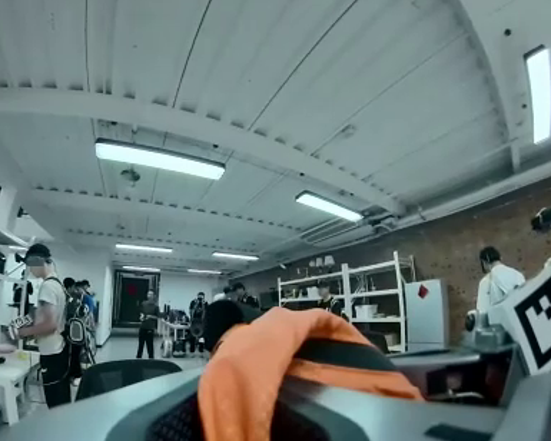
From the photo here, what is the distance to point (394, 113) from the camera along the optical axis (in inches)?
78.25

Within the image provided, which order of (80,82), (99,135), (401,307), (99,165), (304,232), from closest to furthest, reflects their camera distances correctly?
(80,82), (99,135), (99,165), (401,307), (304,232)

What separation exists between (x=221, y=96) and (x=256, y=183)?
4.710ft

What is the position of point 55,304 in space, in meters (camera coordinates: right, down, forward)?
(-1.402, 0.501, 0.867)

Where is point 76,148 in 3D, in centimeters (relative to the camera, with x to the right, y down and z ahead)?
(-212.3, -91.9, 175.9)

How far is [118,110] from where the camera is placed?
55.53 inches

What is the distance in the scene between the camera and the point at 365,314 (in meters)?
3.33

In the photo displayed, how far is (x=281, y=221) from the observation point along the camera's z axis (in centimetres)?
426.4

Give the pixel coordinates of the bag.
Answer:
(242, 394)

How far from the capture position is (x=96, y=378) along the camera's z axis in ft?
1.12

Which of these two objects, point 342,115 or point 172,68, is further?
point 342,115

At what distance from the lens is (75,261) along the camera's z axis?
3.35 m

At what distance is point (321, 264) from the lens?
4428 millimetres

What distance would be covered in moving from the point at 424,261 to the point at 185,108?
3959 mm

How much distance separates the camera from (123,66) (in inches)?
48.25

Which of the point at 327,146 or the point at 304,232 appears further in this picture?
the point at 304,232

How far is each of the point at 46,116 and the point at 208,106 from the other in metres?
1.59

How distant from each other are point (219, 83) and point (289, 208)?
8.038 ft
